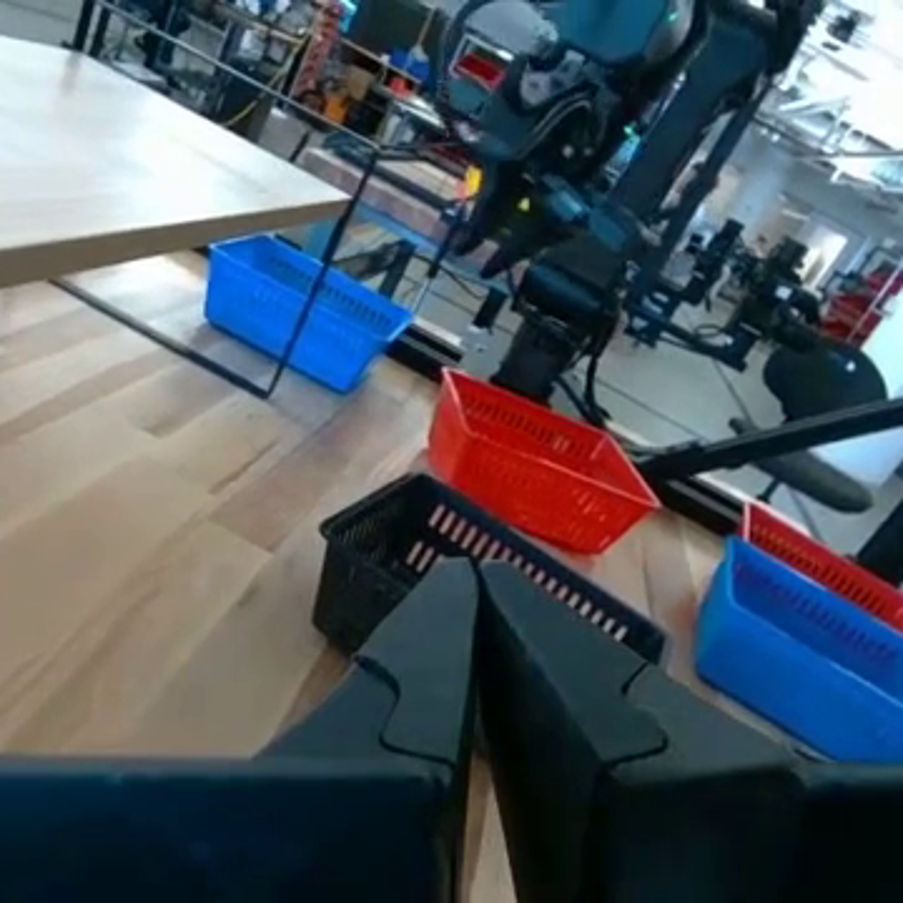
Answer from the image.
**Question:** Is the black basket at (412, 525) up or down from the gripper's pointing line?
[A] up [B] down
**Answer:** B

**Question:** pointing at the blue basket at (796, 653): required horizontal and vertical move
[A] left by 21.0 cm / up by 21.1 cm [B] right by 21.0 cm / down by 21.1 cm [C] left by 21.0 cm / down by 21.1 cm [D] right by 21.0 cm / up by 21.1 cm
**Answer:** B

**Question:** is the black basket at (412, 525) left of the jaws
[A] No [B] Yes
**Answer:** B

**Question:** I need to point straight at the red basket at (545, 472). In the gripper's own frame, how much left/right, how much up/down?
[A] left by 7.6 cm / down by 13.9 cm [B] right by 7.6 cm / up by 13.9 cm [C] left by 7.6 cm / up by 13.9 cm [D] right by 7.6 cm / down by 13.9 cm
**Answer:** D

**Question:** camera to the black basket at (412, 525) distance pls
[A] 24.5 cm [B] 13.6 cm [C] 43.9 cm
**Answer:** C

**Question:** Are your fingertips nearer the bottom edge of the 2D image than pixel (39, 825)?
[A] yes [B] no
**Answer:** B

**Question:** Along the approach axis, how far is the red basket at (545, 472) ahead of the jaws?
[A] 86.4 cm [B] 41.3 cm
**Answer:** B

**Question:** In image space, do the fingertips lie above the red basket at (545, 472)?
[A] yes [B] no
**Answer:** B

